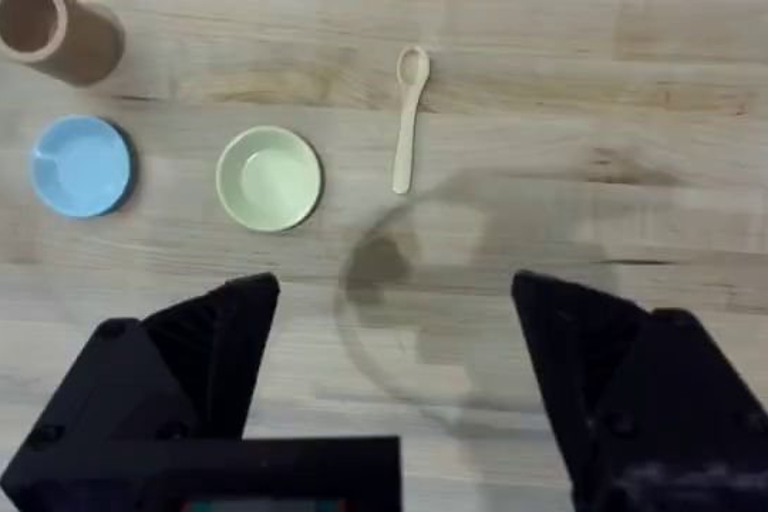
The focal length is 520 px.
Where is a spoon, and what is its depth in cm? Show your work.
Position in the image: (407, 117)
Endpoints: (408, 191), (414, 46)
Size in the image = √((414 - 408)² + (191 - 46)²) = 145 px
Physical size ≈ 10.8 cm
Depth = focal length × physical size / size in the image = 520 × 10.8 / 145 = 38.7 cm
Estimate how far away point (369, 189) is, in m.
0.398
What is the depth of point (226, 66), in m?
0.399
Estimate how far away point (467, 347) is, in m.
0.399
